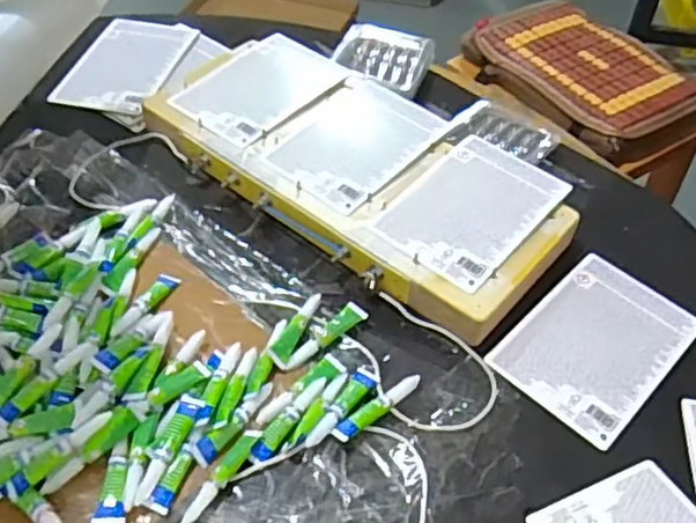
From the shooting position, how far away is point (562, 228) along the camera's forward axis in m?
0.639

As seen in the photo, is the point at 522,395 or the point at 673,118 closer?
the point at 522,395

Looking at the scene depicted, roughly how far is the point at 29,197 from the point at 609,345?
553 millimetres

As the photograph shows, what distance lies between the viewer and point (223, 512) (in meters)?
0.501

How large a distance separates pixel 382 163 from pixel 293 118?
11.2 centimetres

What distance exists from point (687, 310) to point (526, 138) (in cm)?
24.2

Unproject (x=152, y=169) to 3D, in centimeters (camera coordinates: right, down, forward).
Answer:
(-19.8, -9.3, 72.5)

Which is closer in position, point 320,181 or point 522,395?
point 522,395

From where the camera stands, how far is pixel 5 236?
656 millimetres

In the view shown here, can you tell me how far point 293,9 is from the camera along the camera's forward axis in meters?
2.260

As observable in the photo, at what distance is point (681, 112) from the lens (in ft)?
3.411

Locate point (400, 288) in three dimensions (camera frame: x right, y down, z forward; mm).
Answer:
(45, 23, 613)

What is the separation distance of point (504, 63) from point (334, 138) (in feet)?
1.807

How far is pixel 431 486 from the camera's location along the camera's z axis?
51.6 cm

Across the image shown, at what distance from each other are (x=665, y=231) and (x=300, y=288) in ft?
1.175

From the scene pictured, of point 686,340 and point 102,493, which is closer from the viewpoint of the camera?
point 102,493

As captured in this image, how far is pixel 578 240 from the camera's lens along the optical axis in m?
0.687

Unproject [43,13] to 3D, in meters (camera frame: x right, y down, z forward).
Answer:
(-0.264, -0.215, 0.621)

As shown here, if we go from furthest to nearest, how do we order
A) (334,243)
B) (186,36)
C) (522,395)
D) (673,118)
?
(673,118)
(186,36)
(334,243)
(522,395)

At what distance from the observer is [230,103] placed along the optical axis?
0.738 m

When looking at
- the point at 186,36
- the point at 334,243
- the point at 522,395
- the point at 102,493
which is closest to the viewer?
the point at 102,493

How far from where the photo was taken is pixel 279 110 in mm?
733

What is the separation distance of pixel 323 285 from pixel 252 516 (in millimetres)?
213
